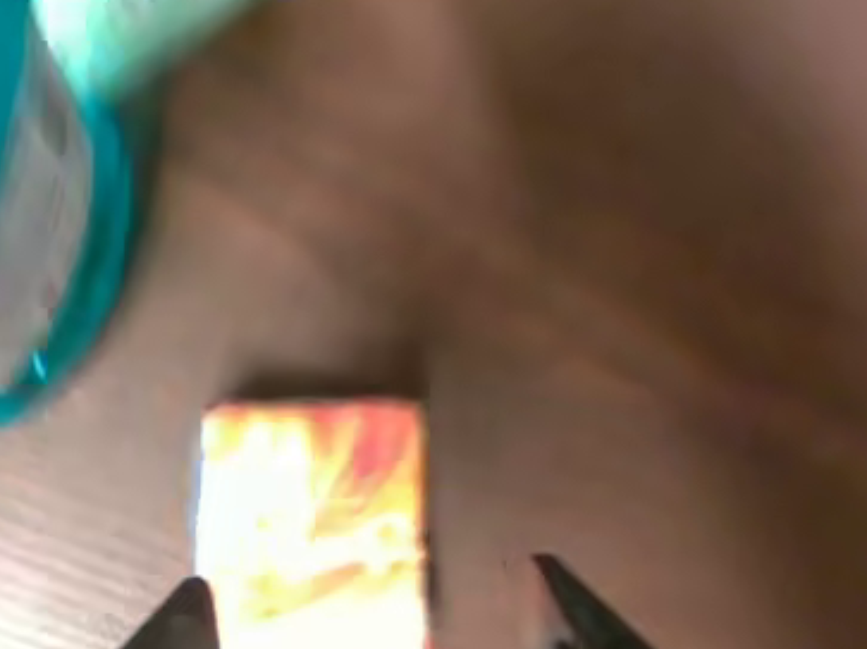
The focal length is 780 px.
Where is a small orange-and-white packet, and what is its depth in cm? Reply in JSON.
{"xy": [314, 552], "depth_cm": 18.0}
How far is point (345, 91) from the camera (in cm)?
21.6
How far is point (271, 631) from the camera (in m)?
0.177
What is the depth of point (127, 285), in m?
0.205
